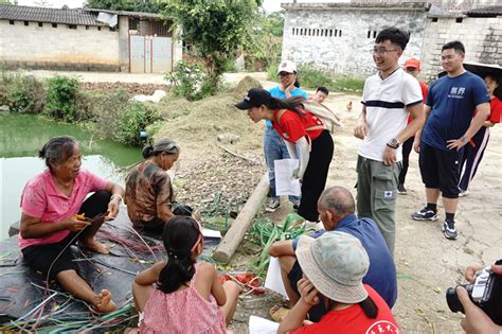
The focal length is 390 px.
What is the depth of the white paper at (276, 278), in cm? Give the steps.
Opposite edges: (276, 257), (286, 299)
Physical size: about 31.2 cm
Size in pixels = sqrt((286 - 276)^2 + (299 - 257)^2) = 43 px
Depth = focal length * physical size / size in pixels = 390 * 31.2 / 43 = 283.0 cm
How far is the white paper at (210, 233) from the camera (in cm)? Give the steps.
Opposite edges: (202, 232), (221, 234)
Physical size: about 19.3 cm
Size in pixels = sqrt((221 - 202)^2 + (234 - 232)^2) = 19 px
Depth = focal length * physical size / size in pixels = 390 * 19.3 / 19 = 396.2 cm
